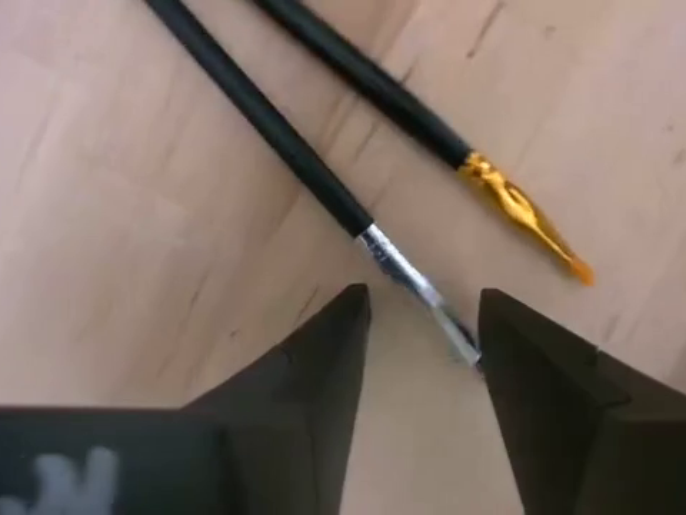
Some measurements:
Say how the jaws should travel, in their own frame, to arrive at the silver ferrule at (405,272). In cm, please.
left: 0.6, up: 1.4 and forward: 0.6
